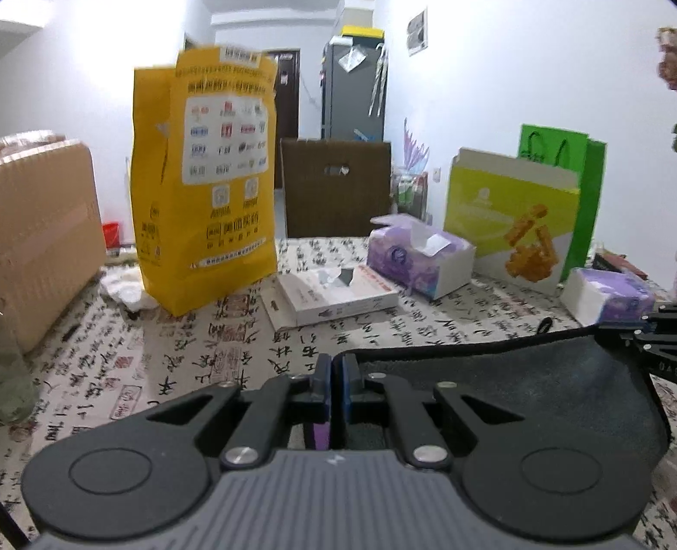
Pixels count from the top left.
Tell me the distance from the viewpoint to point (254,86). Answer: about 30.2 centimeters
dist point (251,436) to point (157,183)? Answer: about 32.8 centimeters
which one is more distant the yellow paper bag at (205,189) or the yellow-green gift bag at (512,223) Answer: the yellow-green gift bag
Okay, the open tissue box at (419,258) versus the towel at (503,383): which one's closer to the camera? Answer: the towel
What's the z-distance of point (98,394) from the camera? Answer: about 22.7 centimeters
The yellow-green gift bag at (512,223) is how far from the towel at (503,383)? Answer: about 26.6 centimeters
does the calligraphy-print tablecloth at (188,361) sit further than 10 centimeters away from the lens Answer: yep
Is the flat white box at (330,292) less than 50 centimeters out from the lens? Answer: yep
